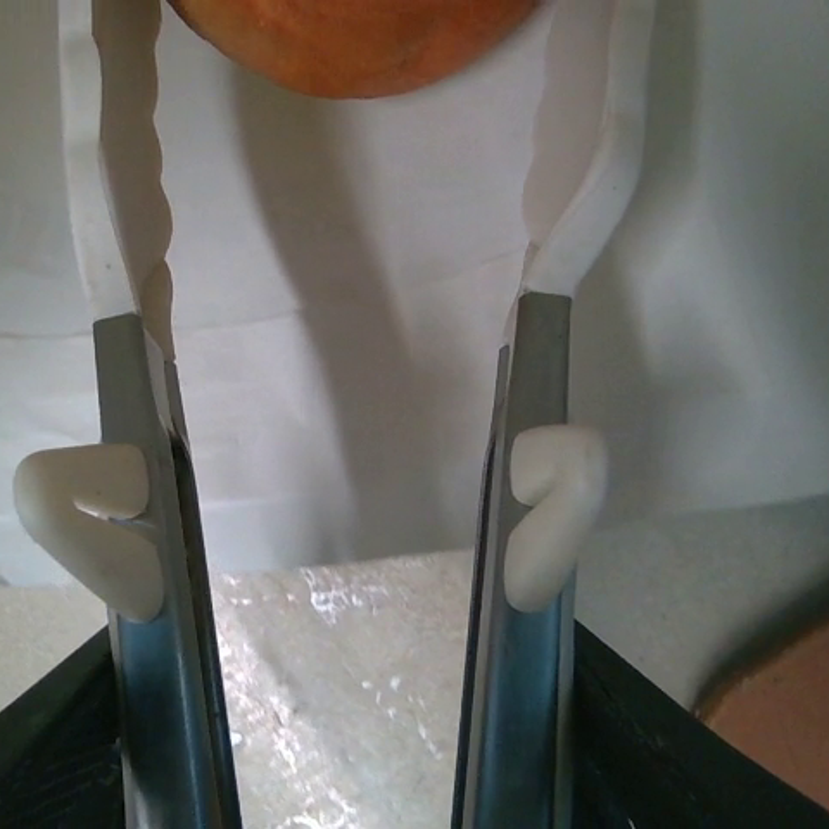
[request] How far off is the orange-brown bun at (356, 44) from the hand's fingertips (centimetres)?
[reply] About 13.0 cm straight-line.
